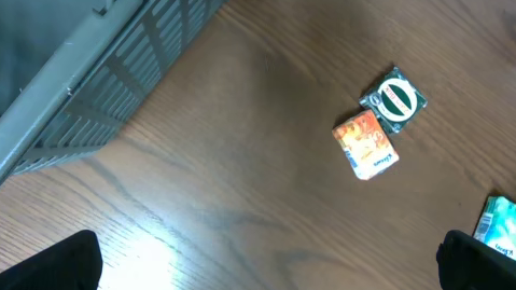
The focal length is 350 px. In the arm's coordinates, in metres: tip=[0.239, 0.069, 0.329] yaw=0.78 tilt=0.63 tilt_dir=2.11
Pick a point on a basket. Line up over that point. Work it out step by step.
Basket: at (126, 56)
Going straight down, the gripper lands at: (217, 195)
Offset right in the image ≈ -0.073 m
Offset up in the image ≈ 0.104 m
Image right, in the arm's axes = (cos(yaw), sin(yaw)) = (cos(0.78), sin(0.78)) = (0.711, 0.703)
Image up, in the arm's axes = (-sin(yaw), cos(yaw)) = (-0.703, 0.711)
Move = offset right × image right + offset up × image up = -0.073 × (0.711, 0.703) + 0.104 × (-0.703, 0.711) = (-0.125, 0.023) m
New position = tip + move = (0.239, 0.069) + (-0.125, 0.023) = (0.114, 0.092) m
Distance to move = √((-0.125)² + 0.023²) = 0.127 m
Lined up already (within 0.02 m)? 0.127 ≥ 0.02, so no
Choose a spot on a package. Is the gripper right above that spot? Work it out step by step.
Package: at (361, 137)
Going straight down, the gripper lands at: (217, 195)
Offset right in the image ≈ 0.171 m
Offset up in the image ≈ 0.072 m
Image right, in the arm's axes = (cos(yaw), sin(yaw)) = (cos(0.78), sin(0.78)) = (0.711, 0.703)
Image up, in the arm's axes = (-sin(yaw), cos(yaw)) = (-0.703, 0.711)
Move = offset right × image right + offset up × image up = 0.171 × (0.711, 0.703) + 0.072 × (-0.703, 0.711) = (0.071, 0.171) m
New position = tip + move = (0.239, 0.069) + (0.071, 0.171) = (0.310, 0.240) m
Distance to move = √(0.071² + 0.171²) = 0.185 m
Lined up (within 0.02 m)? 0.185 ≥ 0.02, so no
